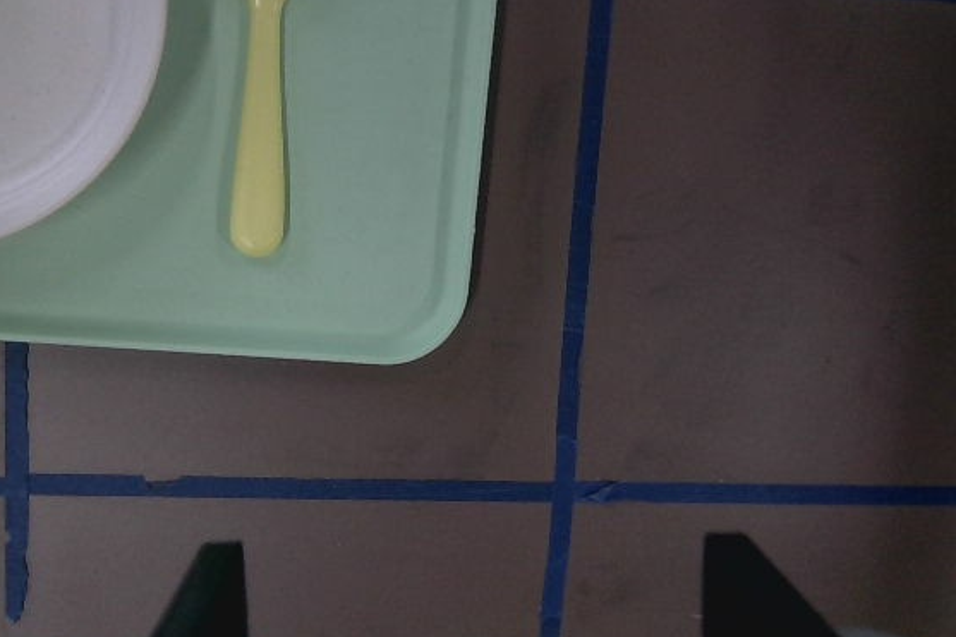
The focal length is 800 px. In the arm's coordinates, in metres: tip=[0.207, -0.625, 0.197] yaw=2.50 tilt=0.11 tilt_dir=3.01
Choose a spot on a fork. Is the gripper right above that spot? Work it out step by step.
Fork: pixel (260, 115)
Spot straight below the gripper: (398, 381)
Error right in the picture ≈ -0.055 m
Error up in the picture ≈ 0.117 m
Picture right, in the arm's axes = (cos(yaw), sin(yaw)) = (cos(2.50), sin(2.50)) = (-0.801, 0.598)
Picture up, in the arm's axes = (-sin(yaw), cos(yaw)) = (-0.598, -0.801)
Move = error right · picture right + error up · picture up = -0.055 · (-0.801, 0.598) + 0.117 · (-0.598, -0.801) = (-0.026, -0.127) m
New position = tip + move = (0.207, -0.625) + (-0.026, -0.127) = (0.181, -0.752) m
Length of the move = √((-0.026)² + (-0.127)²) = 0.130 m
Lined up (within 0.02 m)? 0.130 ≥ 0.02, so no
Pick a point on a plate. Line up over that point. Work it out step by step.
Plate: pixel (45, 83)
Spot straight below the gripper: (398, 381)
Error right in the picture ≈ -0.142 m
Error up in the picture ≈ 0.131 m
Picture right, in the arm's axes = (cos(yaw), sin(yaw)) = (cos(2.50), sin(2.50)) = (-0.801, 0.598)
Picture up, in the arm's axes = (-sin(yaw), cos(yaw)) = (-0.598, -0.801)
Move = error right · picture right + error up · picture up = -0.142 · (-0.801, 0.598) + 0.131 · (-0.598, -0.801) = (0.035, -0.190) m
New position = tip + move = (0.207, -0.625) + (0.035, -0.190) = (0.242, -0.815) m
Length of the move = √(0.035² + (-0.190)²) = 0.193 m
Lined up already (within 0.02 m)? 0.193 ≥ 0.02, so no
